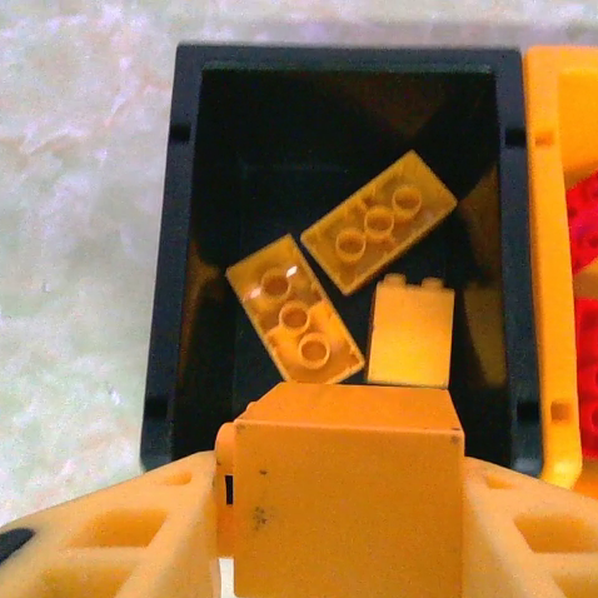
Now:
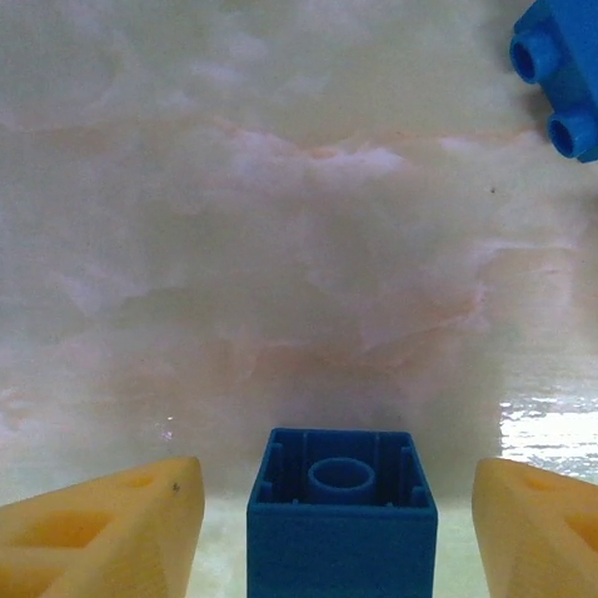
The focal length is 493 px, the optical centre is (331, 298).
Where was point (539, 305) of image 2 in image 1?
out of view
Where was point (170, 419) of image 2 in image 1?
out of view
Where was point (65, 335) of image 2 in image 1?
out of view
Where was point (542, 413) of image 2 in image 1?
out of view
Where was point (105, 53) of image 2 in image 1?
out of view
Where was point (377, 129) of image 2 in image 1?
out of view
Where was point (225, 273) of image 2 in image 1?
out of view
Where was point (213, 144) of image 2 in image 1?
out of view
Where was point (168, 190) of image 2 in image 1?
out of view
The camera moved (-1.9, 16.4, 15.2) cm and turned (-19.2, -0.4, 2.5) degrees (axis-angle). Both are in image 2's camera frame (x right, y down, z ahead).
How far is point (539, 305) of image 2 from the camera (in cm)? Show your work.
Same point in image 1: out of view, so can't triangulate
Estimated depth ≈ 10.7 cm
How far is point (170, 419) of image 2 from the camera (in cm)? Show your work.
Same point in image 1: out of view, so can't triangulate
Estimated depth ≈ 11.2 cm
